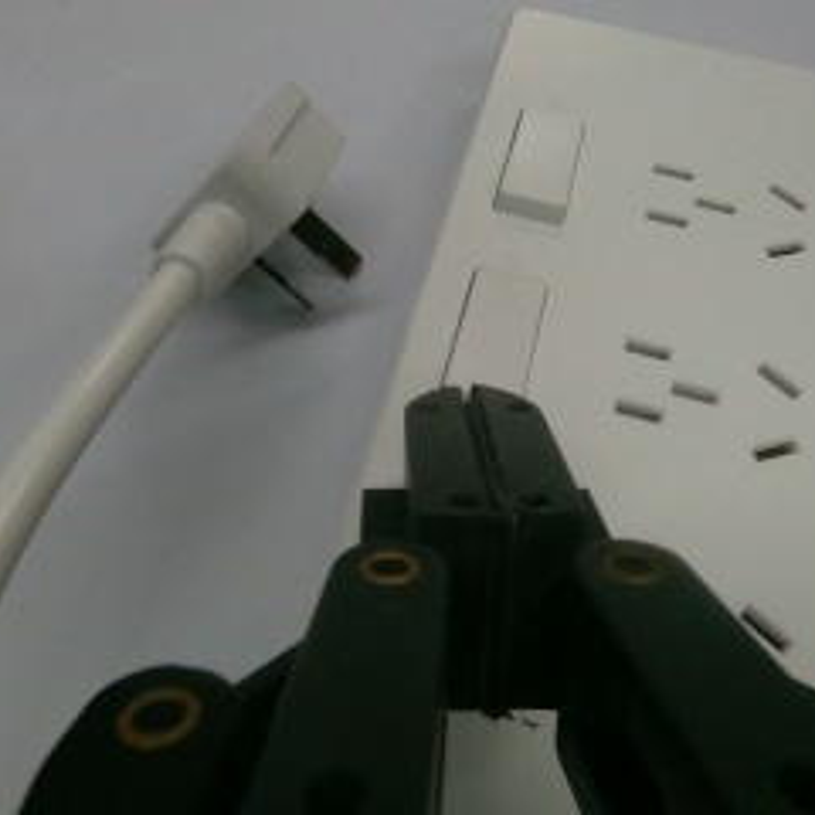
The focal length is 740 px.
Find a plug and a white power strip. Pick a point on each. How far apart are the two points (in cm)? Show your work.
Plug: pixel (249, 205), depth ≈ 13.1 cm
White power strip: pixel (653, 293), depth ≈ 13.6 cm
Gap in the image plane ≈ 7.5 cm
Depth gap = 13.6 - 13.1 = 0.5 cm
Total distance = sqrt(gap in the image plane^2 + depth gap^2) = sqrt(7.5^2 + 0.5^2) = 7.5 cm
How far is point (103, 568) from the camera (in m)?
0.136
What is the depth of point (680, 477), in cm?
12.0
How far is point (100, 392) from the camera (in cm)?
10.2
